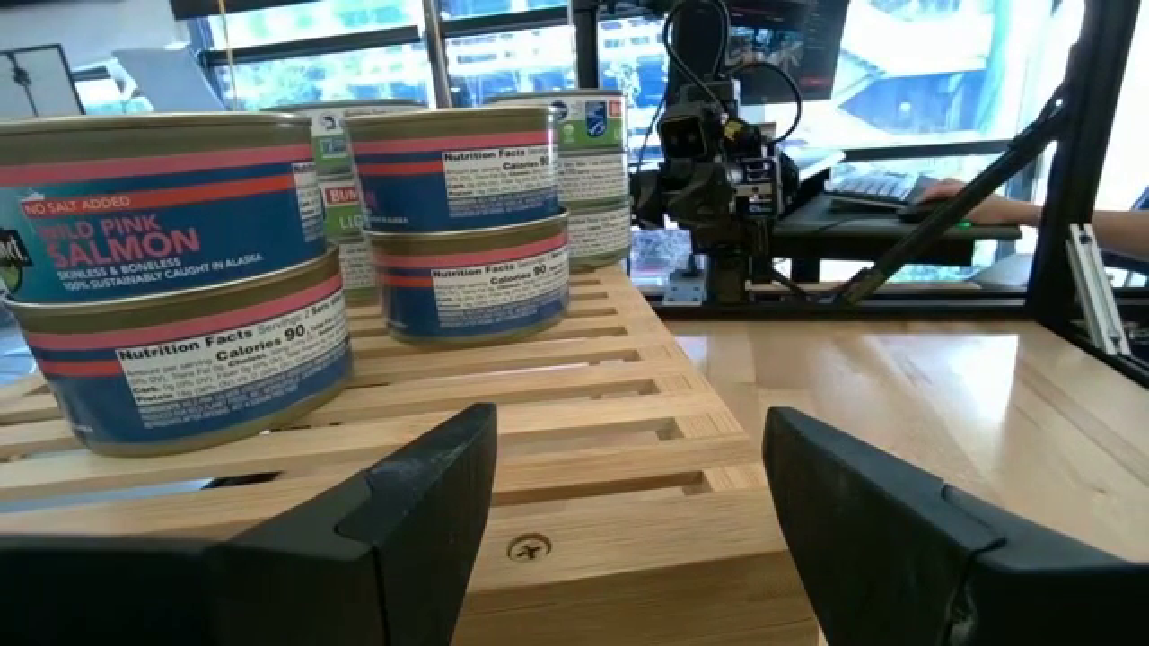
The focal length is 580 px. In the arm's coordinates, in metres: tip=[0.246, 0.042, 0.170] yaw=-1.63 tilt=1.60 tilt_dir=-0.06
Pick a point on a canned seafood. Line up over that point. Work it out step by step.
Canned seafood: at (473, 284)
Spot straight below the gripper: (638, 530)
Offset right in the image ≈ -0.049 m
Offset up in the image ≈ 0.106 m
Image right, in the arm's axes = (cos(yaw), sin(yaw)) = (cos(-1.63), sin(-1.63)) = (-0.059, -0.998)
Image up, in the arm's axes = (-sin(yaw), cos(yaw)) = (0.998, -0.059)
Move = offset right × image right + offset up × image up = -0.049 × (-0.059, -0.998) + 0.106 × (0.998, -0.059) = (0.109, 0.043) m
New position = tip + move = (0.246, 0.042) + (0.109, 0.043) = (0.355, 0.085) m
Distance to move = √(0.109² + 0.043²) = 0.117 m
Lined up to begin with (within 0.02 m)? 0.117 ≥ 0.02, so no
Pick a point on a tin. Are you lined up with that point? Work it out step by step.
Tin: at (185, 368)
Spot straight below the gripper: (638, 530)
Offset right in the image ≈ -0.110 m
Offset up in the image ≈ 0.036 m
Image right, in the arm's axes = (cos(yaw), sin(yaw)) = (cos(-1.63), sin(-1.63)) = (-0.059, -0.998)
Image up, in the arm's axes = (-sin(yaw), cos(yaw)) = (0.998, -0.059)
Move = offset right × image right + offset up × image up = -0.110 × (-0.059, -0.998) + 0.036 × (0.998, -0.059) = (0.042, 0.108) m
New position = tip + move = (0.246, 0.042) + (0.042, 0.108) = (0.288, 0.150) m
Distance to move = √(0.042² + 0.108²) = 0.116 m
Lined up (within 0.02 m)? 0.116 ≥ 0.02, so no
